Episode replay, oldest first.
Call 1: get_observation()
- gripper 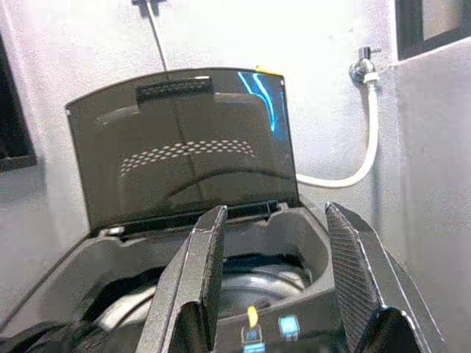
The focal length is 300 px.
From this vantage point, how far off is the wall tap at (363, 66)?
707 millimeters
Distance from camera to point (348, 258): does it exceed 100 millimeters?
No
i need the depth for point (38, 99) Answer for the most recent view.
707 millimeters
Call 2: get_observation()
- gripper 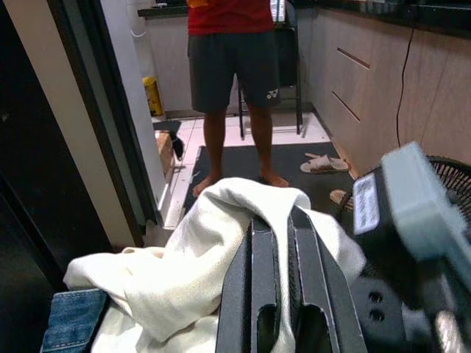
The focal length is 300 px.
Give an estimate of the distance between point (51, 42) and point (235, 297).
935 millimeters
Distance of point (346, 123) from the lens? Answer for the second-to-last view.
755 millimeters
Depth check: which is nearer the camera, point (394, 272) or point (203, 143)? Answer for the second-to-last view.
Point (394, 272)
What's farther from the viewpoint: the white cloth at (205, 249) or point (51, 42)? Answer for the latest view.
Point (51, 42)
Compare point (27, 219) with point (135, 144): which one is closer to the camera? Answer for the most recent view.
Point (27, 219)
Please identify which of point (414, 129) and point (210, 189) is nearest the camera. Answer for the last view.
Point (210, 189)
